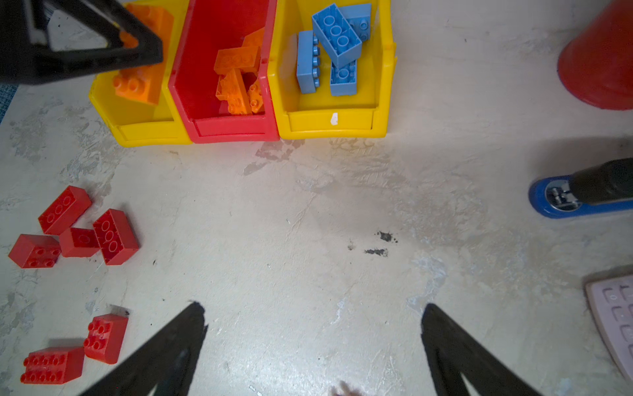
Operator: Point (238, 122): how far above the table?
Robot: ~4.4 cm
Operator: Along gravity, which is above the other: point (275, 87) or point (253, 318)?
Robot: point (275, 87)
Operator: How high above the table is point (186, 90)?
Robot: ~6.6 cm
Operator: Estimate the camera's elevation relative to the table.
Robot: ~25.3 cm
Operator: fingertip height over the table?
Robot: ~15.1 cm
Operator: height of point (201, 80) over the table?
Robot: ~4.8 cm
